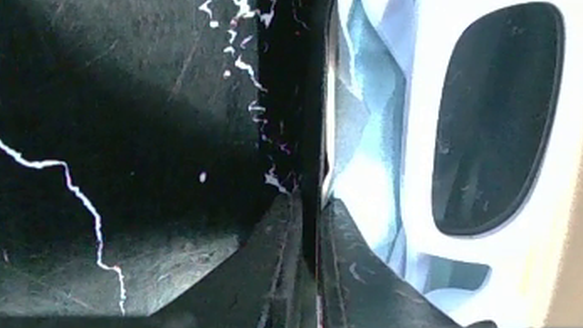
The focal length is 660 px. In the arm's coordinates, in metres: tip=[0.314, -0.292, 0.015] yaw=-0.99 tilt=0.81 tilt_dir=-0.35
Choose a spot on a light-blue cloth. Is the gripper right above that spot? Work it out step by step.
Light-blue cloth: at (375, 49)
Where the gripper would land: (296, 204)
Gap right in the picture ≈ 0.004 m
Gap up in the picture ≈ 0.042 m
Picture right, in the arm's axes = (cos(yaw), sin(yaw)) = (cos(-0.99), sin(-0.99)) = (0.549, -0.836)
Picture up, in the arm's axes = (-sin(yaw), cos(yaw)) = (0.836, 0.549)
Move = gap right · picture right + gap up · picture up = 0.004 · (0.549, -0.836) + 0.042 · (0.836, 0.549) = (0.037, 0.020) m
Goal = tip + move = (0.314, -0.292) + (0.037, 0.020) = (0.351, -0.272) m
Distance to move = √(0.037² + 0.020²) = 0.042 m
Lined up (within 0.02 m)? 0.042 ≥ 0.02, so no
